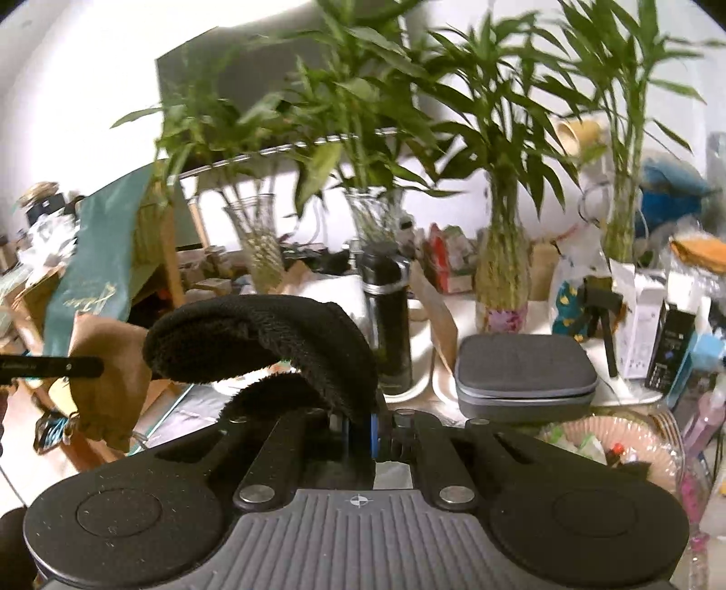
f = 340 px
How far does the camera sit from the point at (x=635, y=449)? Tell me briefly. 31.3 cm.
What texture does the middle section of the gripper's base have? It has raised parallel ridges running along it.
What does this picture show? A black and grey gripper holds a dark fuzzy item in front of a cluttered table with tall leafy plants in vases, a grey zip case, a dark bottle and assorted boxes.
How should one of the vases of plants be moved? Keep it upright and grip the vase, not the leaves.
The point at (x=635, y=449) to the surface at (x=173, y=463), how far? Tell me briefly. About 50.3 cm apart.
